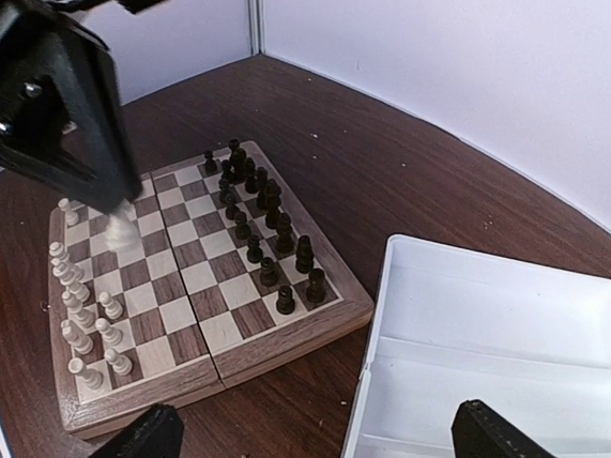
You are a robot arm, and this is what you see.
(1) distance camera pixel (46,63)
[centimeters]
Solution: 10.7cm or so.
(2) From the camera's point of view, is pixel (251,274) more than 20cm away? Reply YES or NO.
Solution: YES
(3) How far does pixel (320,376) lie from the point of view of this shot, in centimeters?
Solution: I'd say 28.4cm.
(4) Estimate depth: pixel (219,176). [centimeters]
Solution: That's 42.4cm.
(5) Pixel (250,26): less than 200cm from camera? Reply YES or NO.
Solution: YES
